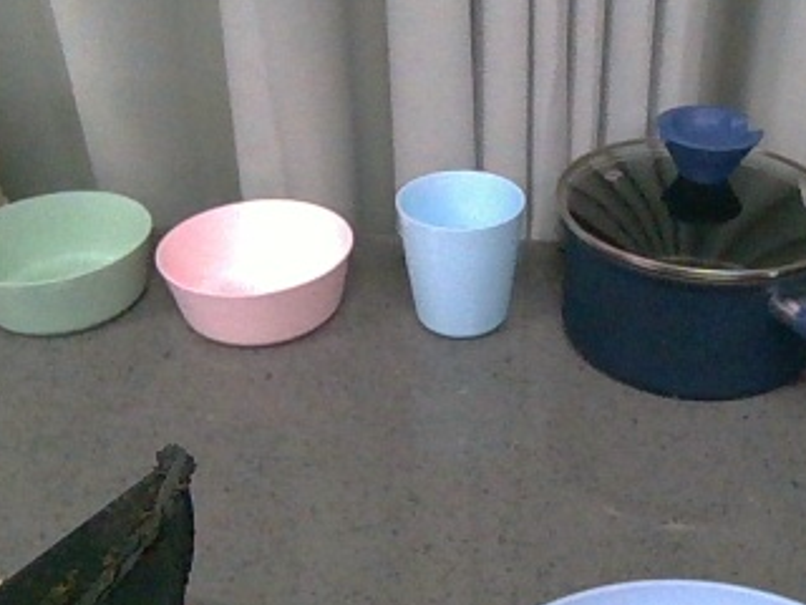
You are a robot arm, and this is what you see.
Operator: Ignore everything else; how wide is the light blue cup near x=452, y=286, in m? Tell me briefly.
Robot: Close to 0.062 m.
Operator: How long does the light blue cup near x=452, y=286 measure from end to end, in m? Tell me briefly.
Robot: Roughly 0.104 m at its longest.
Operator: Give me the range from the camera to the light blue cup near x=452, y=286. Use m. Answer in a sentence.
Robot: That's 0.576 m.
